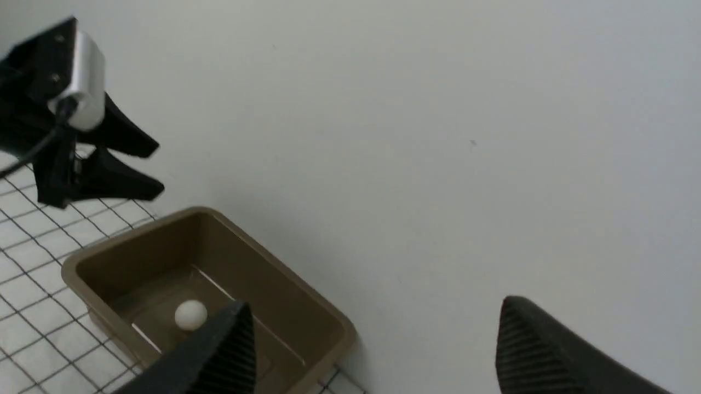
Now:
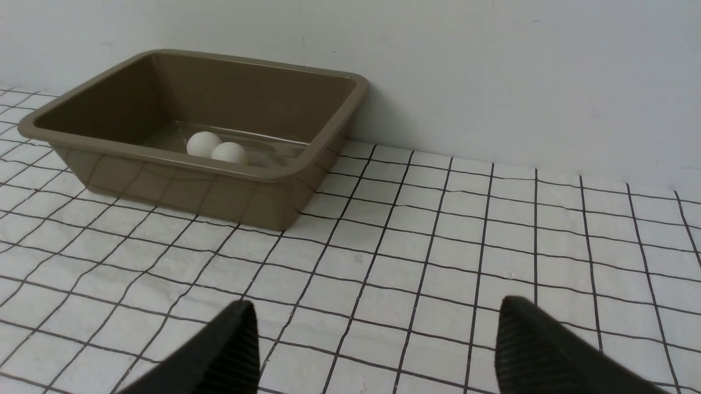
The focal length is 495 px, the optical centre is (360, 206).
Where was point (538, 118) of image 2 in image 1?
hidden
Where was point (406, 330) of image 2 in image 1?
out of view
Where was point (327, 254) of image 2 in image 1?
out of view
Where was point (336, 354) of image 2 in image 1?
out of view
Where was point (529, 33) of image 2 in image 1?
hidden
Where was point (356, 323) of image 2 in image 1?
out of view
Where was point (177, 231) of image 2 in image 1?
hidden
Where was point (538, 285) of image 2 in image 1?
out of view
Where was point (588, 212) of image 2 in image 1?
out of view
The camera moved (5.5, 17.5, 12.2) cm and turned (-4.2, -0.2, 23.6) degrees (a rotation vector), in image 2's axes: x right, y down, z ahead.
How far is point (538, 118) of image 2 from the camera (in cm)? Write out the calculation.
In image 1: hidden, so can't triangulate
Depth ≈ 57.9 cm
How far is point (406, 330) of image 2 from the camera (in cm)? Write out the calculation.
In image 1: out of view, so can't triangulate
Depth ≈ 41.1 cm
